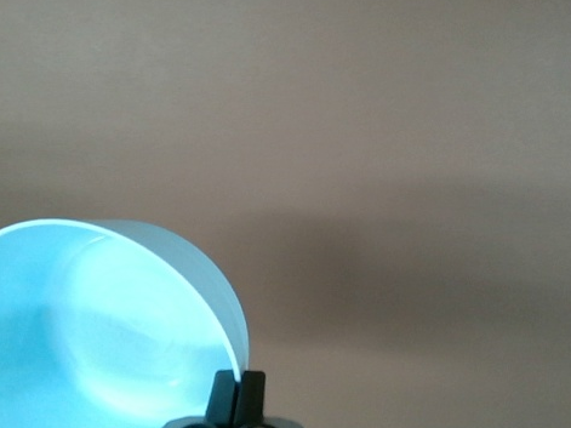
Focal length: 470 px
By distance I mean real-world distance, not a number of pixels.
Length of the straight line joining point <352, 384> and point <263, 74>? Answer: Estimated: 29.5 centimeters.
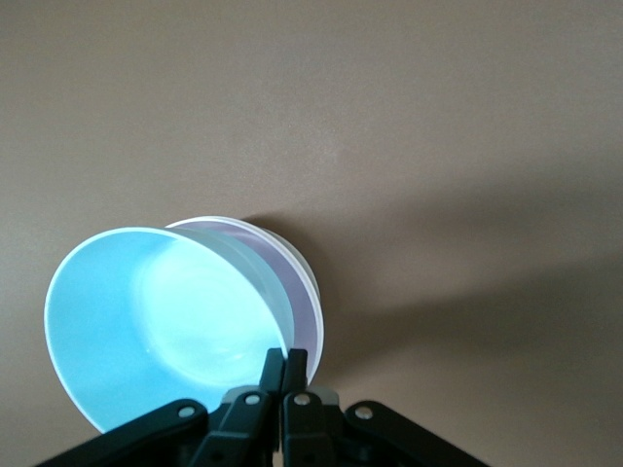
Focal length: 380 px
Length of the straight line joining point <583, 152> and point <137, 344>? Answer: Estimated: 25.6 centimeters.
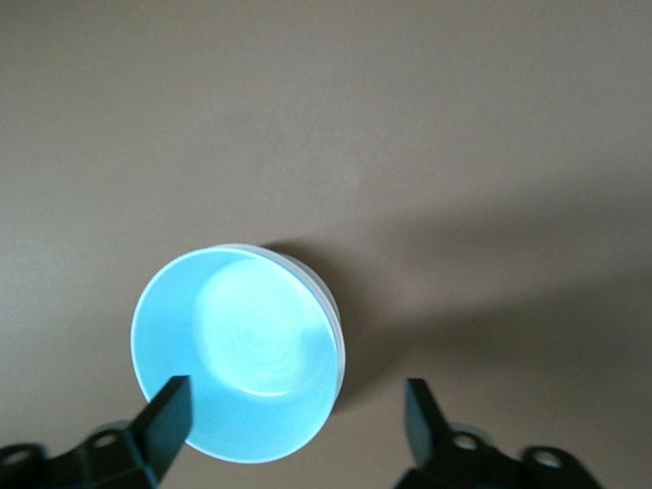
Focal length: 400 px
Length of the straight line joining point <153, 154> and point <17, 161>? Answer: Estimated: 12.2 centimeters.
